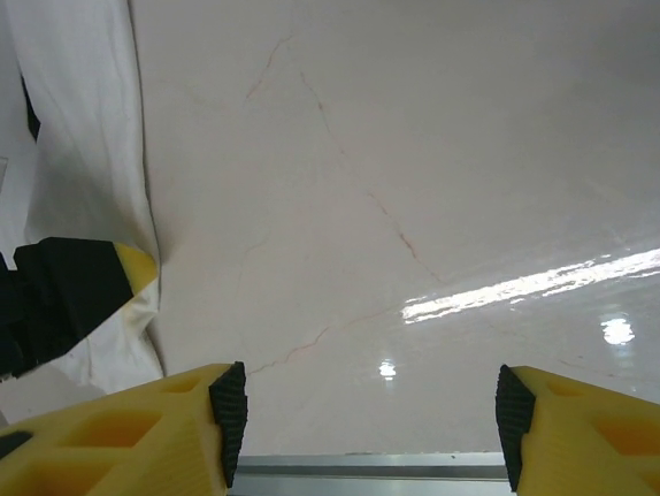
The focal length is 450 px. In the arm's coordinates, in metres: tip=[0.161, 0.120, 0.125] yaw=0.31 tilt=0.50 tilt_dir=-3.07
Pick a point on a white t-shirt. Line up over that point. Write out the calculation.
White t-shirt: pixel (81, 122)
Where the gripper would land: (499, 222)
Error right in the image ≈ -0.279 m
Error up in the image ≈ 0.025 m
Image right, in the arm's axes = (cos(yaw), sin(yaw)) = (cos(0.31), sin(0.31)) = (0.952, 0.305)
Image up, in the arm's axes = (-sin(yaw), cos(yaw)) = (-0.305, 0.952)
Move = error right × image right + error up × image up = -0.279 × (0.952, 0.305) + 0.025 × (-0.305, 0.952) = (-0.273, -0.061) m
New position = tip + move = (0.161, 0.120) + (-0.273, -0.061) = (-0.112, 0.059) m
Distance to move = √((-0.273)² + (-0.061)²) = 0.280 m
Lined up to begin with (within 0.02 m)? 0.280 ≥ 0.02, so no
